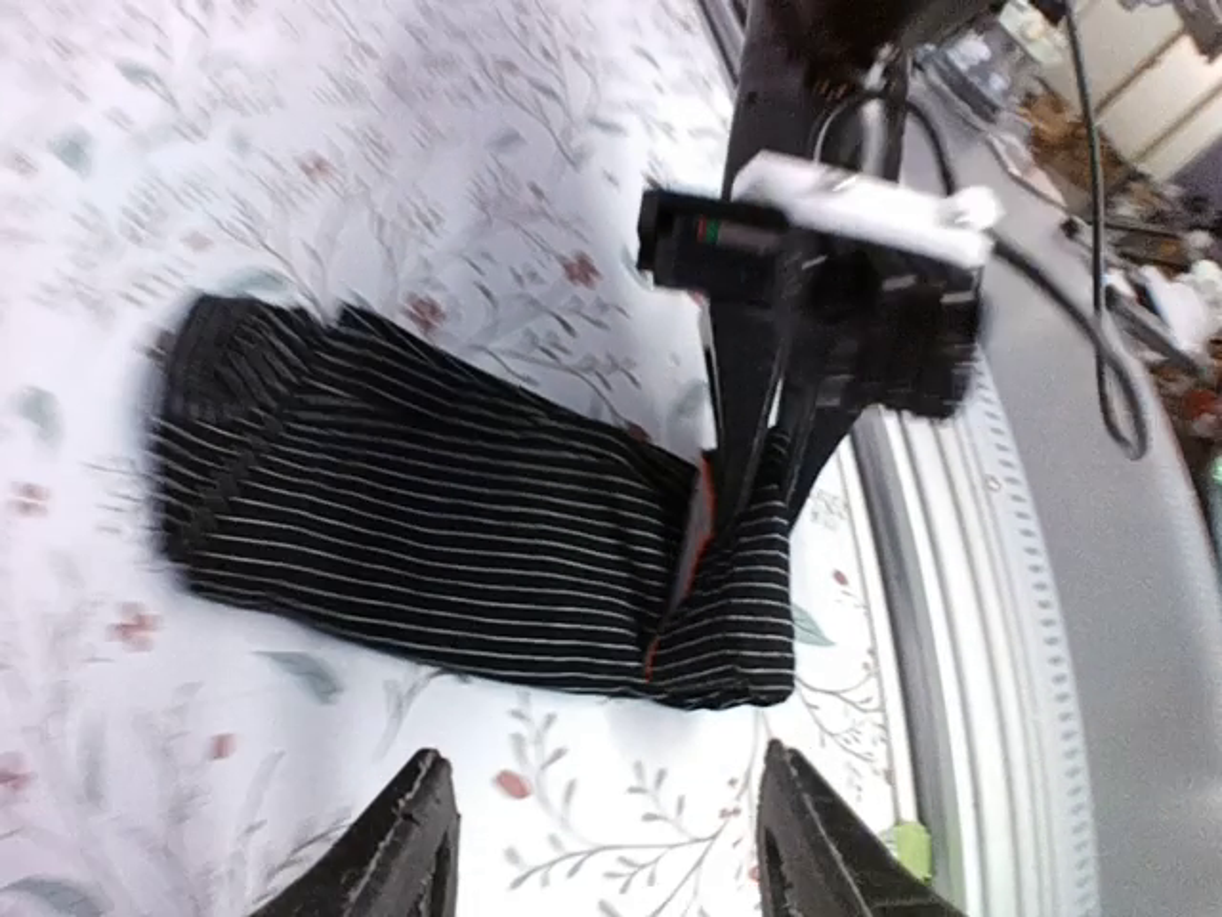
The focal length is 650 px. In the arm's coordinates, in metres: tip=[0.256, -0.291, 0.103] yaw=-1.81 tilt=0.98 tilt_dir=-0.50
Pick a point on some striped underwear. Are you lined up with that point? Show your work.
Striped underwear: pixel (358, 486)
Going straight down, the gripper lands at: (492, 770)
Gap right in the picture ≈ -0.048 m
Gap up in the picture ≈ 0.079 m
Picture right, in the arm's axes = (cos(yaw), sin(yaw)) = (cos(-1.81), sin(-1.81)) = (-0.237, -0.972)
Picture up, in the arm's axes = (-sin(yaw), cos(yaw)) = (0.972, -0.237)
Move = gap right × picture right + gap up × picture up = -0.048 × (-0.237, -0.972) + 0.079 × (0.972, -0.237) = (0.088, 0.028) m
New position = tip + move = (0.256, -0.291) + (0.088, 0.028) = (0.344, -0.263) m
Length of the move = √(0.088² + 0.028²) = 0.092 m
Lined up (within 0.02 m)? 0.092 ≥ 0.02, so no
